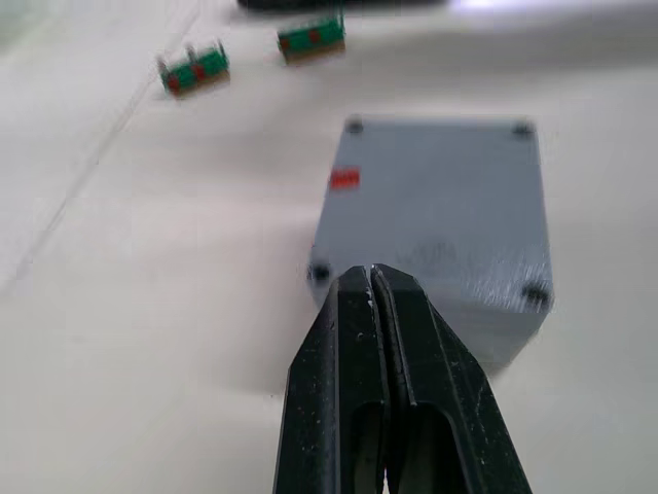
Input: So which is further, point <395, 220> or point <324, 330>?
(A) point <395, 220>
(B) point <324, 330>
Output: A
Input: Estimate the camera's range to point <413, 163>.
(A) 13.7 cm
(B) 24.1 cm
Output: A
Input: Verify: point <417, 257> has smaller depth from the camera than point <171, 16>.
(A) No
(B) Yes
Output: B
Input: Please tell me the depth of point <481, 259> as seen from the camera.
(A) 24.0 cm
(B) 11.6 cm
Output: B
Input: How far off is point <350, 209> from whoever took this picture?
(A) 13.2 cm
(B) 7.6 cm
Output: A
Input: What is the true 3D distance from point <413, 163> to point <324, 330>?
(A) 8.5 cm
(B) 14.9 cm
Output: A
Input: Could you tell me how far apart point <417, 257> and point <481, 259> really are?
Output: 1.8 cm
